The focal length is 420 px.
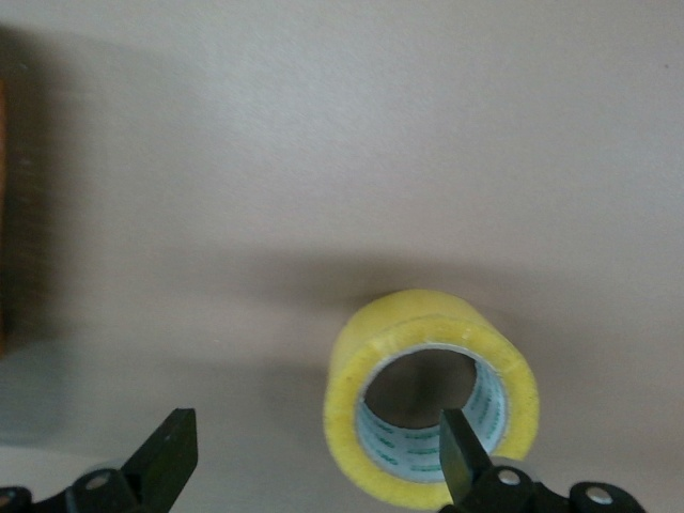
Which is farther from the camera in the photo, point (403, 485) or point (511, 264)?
point (511, 264)

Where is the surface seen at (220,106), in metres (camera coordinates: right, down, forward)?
(-0.066, -0.083, 0.220)

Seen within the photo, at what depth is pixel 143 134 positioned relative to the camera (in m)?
0.220

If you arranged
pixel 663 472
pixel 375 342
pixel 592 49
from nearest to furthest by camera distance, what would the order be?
pixel 375 342 < pixel 592 49 < pixel 663 472

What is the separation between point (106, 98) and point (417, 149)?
6.54 inches

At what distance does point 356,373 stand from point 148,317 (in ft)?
0.426

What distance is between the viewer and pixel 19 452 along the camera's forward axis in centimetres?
24.8

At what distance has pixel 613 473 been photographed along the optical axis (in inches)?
10.36

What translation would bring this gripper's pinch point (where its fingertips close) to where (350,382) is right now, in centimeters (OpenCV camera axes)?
(1.2, -0.6, 2.8)

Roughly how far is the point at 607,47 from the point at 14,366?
37.3cm

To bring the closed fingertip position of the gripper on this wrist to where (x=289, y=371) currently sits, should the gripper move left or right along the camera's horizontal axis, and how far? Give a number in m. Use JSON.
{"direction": "left", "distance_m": 0.023}

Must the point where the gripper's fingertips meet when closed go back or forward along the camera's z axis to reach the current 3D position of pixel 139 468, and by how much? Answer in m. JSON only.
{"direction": "back", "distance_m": 0.050}

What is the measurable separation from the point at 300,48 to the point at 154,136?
0.091 metres

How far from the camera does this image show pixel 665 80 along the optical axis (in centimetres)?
22.0

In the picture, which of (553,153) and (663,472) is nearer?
(553,153)

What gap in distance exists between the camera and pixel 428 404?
0.833 ft

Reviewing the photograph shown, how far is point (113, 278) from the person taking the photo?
0.762ft

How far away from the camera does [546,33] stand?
0.707 ft

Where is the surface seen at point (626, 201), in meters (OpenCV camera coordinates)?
(0.159, -0.034, 0.232)

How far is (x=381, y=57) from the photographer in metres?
0.217

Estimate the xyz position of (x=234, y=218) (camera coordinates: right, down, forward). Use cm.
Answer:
(-6.2, -2.4, 23.1)

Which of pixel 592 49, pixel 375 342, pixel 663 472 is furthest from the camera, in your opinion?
pixel 663 472

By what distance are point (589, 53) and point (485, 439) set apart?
0.691 ft

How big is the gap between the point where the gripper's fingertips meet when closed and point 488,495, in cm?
8.1

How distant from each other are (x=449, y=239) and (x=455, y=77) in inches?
3.43

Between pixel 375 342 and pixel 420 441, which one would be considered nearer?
pixel 375 342

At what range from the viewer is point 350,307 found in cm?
24.1
